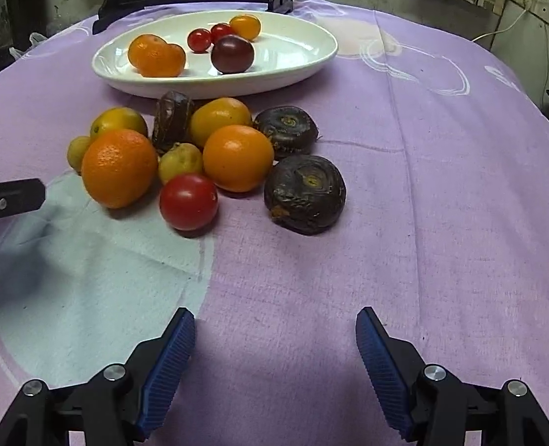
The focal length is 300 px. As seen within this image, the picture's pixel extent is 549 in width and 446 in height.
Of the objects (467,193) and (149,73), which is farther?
(149,73)

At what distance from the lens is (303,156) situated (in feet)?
0.55

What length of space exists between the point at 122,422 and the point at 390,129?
0.25 m

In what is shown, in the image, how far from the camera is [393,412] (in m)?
0.07

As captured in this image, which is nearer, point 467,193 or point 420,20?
point 467,193

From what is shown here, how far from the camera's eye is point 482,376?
0.11m

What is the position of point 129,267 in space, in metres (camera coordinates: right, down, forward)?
(-0.074, 0.022, 0.141)

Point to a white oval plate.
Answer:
[305, 64]

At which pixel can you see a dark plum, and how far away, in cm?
(232, 55), 23.4 cm

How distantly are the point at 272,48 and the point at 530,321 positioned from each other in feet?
1.17

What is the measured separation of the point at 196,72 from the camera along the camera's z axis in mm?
264

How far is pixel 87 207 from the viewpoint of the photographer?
0.16 metres

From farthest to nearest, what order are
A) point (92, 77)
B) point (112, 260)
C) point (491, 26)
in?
point (491, 26) > point (92, 77) > point (112, 260)

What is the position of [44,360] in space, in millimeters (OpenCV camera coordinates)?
(-111, 65, 104)

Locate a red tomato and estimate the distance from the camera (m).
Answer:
(189, 201), 0.141 m

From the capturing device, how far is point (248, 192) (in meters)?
0.17

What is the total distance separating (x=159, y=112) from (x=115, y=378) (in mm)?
156

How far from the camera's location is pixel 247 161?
15.8 cm

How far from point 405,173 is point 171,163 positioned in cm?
15.1

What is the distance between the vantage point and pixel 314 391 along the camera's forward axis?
10.9 cm
